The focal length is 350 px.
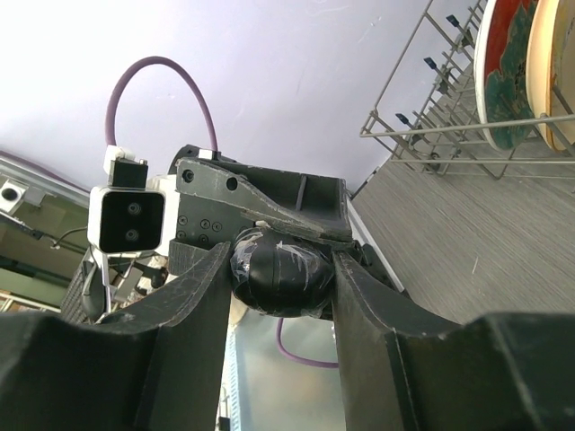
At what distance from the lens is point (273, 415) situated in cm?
65.2

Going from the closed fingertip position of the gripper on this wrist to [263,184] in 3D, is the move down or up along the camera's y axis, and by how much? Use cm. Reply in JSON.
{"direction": "up", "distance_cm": 3.7}

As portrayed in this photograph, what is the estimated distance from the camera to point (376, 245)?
629mm

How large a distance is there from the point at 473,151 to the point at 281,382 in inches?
21.02

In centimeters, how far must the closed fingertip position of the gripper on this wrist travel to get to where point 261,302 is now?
2.3

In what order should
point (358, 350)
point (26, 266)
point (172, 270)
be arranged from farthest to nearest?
point (26, 266), point (172, 270), point (358, 350)

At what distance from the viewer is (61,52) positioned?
22.83 inches

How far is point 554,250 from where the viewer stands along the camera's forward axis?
1.271 feet

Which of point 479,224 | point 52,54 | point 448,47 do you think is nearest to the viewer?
point 479,224

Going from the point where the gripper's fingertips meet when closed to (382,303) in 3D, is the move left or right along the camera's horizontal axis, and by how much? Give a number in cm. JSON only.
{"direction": "right", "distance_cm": 2.6}

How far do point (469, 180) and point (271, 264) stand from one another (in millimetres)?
484

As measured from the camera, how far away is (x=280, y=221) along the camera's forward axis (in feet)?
0.545

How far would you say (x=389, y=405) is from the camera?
6.9cm

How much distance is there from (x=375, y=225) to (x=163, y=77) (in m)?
0.471

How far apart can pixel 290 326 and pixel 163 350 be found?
70.3 cm

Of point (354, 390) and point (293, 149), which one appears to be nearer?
point (354, 390)

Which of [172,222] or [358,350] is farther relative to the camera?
[172,222]

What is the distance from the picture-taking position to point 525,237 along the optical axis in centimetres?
42.0

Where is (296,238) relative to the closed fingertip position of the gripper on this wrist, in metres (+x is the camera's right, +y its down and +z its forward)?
(0.006, -0.008, 0.006)

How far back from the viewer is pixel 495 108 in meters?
0.360

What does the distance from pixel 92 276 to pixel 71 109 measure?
30.8 cm

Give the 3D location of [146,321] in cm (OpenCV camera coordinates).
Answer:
(-2.9, 2.2, 7.2)

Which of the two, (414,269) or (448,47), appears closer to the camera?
(414,269)

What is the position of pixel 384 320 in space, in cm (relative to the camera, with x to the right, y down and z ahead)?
(2.0, 2.2, 7.5)

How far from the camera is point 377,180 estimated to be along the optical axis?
0.709 meters

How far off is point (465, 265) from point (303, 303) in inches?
16.03

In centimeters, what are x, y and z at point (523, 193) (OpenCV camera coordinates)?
(30.0, -2.8, 44.5)
